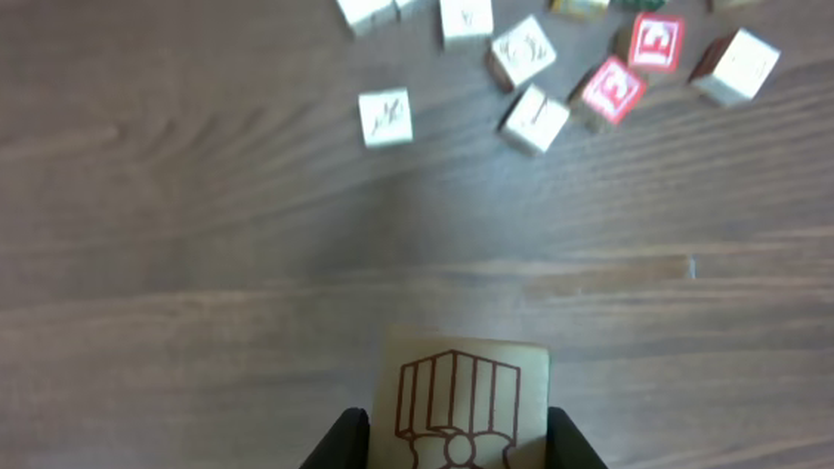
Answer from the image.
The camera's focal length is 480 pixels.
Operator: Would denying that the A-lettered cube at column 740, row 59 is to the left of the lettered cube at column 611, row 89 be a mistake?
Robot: No.
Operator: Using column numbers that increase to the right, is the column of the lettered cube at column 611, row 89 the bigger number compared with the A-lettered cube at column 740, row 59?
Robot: No.
